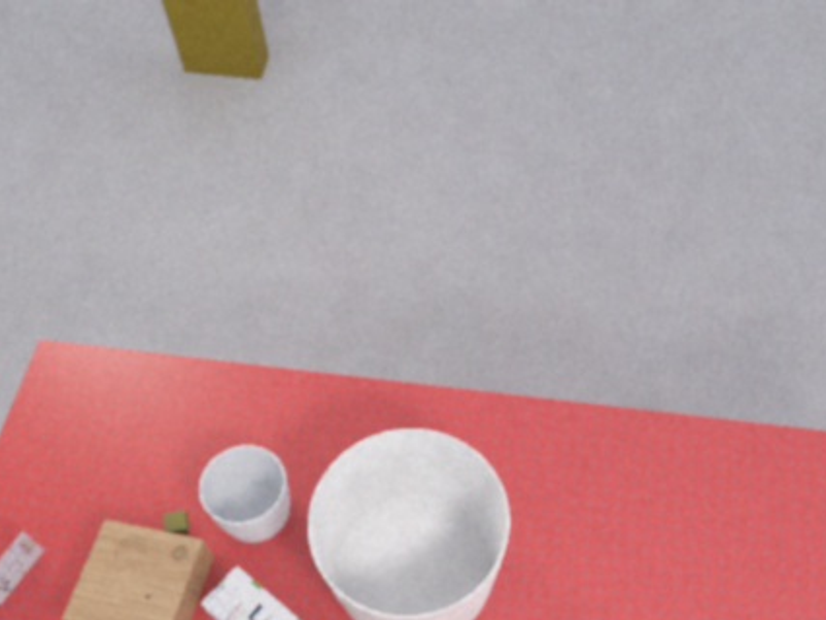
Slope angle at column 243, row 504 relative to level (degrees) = 0°
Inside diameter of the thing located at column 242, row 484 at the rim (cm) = 7 centimetres
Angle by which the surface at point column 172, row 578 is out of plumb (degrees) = 90°
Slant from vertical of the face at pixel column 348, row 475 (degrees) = 4°
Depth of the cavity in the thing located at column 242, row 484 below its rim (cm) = 6 centimetres
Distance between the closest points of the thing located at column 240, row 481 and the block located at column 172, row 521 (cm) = 3 centimetres
